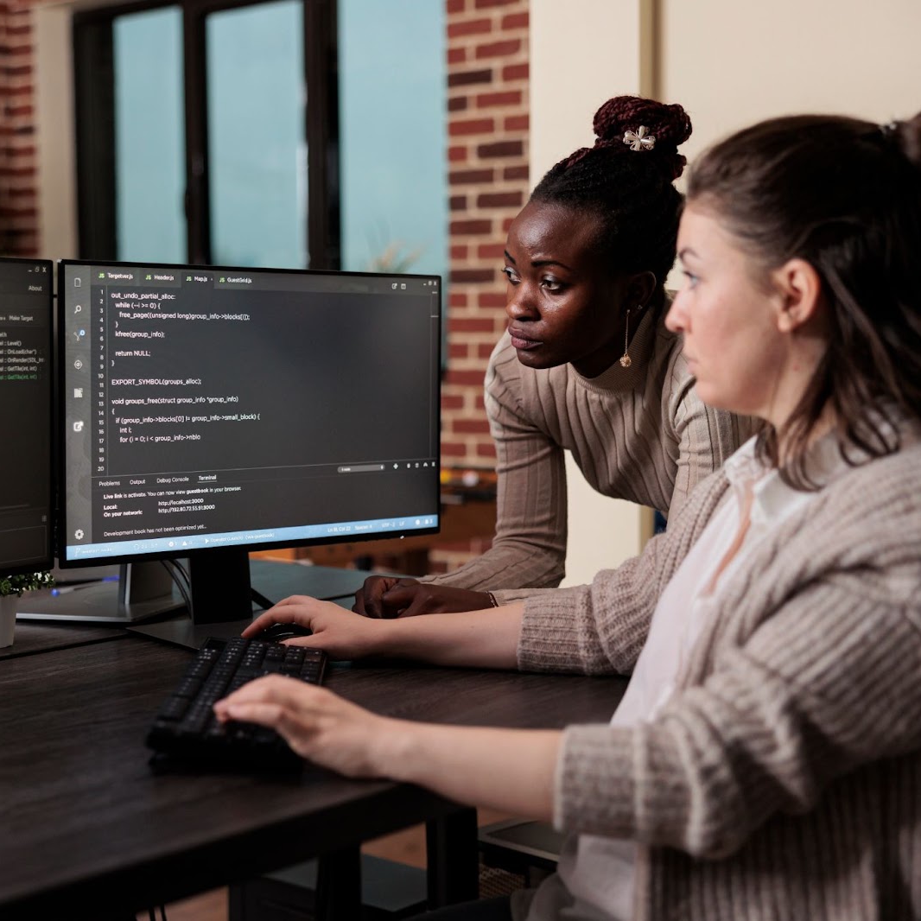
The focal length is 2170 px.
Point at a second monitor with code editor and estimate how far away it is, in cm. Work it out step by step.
Pixel: (242, 418)
Edges: (65, 454), (438, 379)
Size in pixels = √((438 - 65)² + (454 - 379)²) = 380 px
Actual size ≈ 49.6 cm
Distance = focal length × actual size / size in pixels = 2170 × 49.6 / 380 = 283.2 cm
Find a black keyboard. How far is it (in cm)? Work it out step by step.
Pixel: (214, 685)
Edges: (156, 764), (315, 649)
Size in pixels = √((315 - 156)² + (764 - 649)²) = 196 px
Actual size ≈ 20.6 cm
Distance = focal length × actual size / size in pixels = 2170 × 20.6 / 196 = 228.1 cm
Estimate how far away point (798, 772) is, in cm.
200.7
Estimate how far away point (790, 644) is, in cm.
202.4
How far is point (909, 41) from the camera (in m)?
3.529
